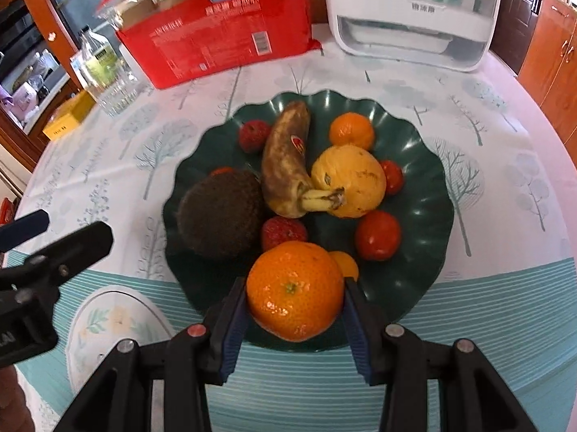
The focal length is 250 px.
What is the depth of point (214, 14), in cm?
23.7
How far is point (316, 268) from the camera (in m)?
0.104
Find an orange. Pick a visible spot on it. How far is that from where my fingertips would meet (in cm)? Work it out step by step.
Where the fingertips would meet: at (296, 286), depth ≈ 12.9 cm
Orange: at (294, 282), depth ≈ 10.0 cm
Forward = object depth - fingertip depth = 10.0 - 12.9 = -2.9 cm
Right of the fingertips ≈ -0.1 cm
Down from the fingertips ≈ -1.0 cm
Straight-line distance = √(forward² + right² + down²) = √((-2.9)² + (-0.1)² + (-1.0)²) = 3.1 cm
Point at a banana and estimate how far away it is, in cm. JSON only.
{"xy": [290, 194], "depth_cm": 14.9}
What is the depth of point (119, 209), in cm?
24.4
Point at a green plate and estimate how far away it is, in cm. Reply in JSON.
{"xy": [398, 282], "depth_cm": 15.4}
